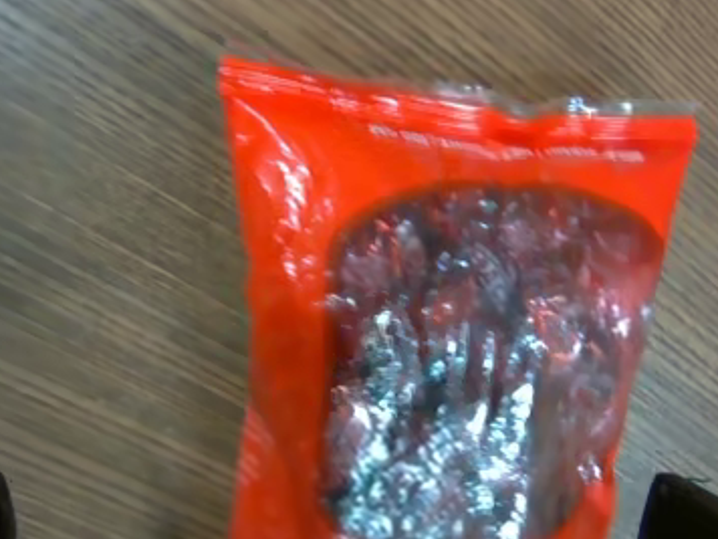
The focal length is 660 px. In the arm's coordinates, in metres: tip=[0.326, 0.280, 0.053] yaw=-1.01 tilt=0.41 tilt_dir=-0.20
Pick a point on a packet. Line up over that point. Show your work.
Packet: at (456, 214)
Where the gripper would land: (256, 386)
Error right in the picture ≈ 0.041 m
Error up in the picture ≈ 0.039 m
Picture right, in the arm's axes = (cos(yaw), sin(yaw)) = (cos(-1.01), sin(-1.01)) = (0.532, -0.847)
Picture up, in the arm's axes = (-sin(yaw), cos(yaw)) = (0.847, 0.532)
Move = error right × picture right + error up × picture up = 0.041 × (0.532, -0.847) + 0.039 × (0.847, 0.532) = (0.055, -0.014) m
New position = tip + move = (0.326, 0.280) + (0.055, -0.014) = (0.381, 0.266) m
Distance to move = √(0.055² + (-0.014)²) = 0.057 m
Lined up before moving (within 0.02 m)? 0.057 ≥ 0.02, so no
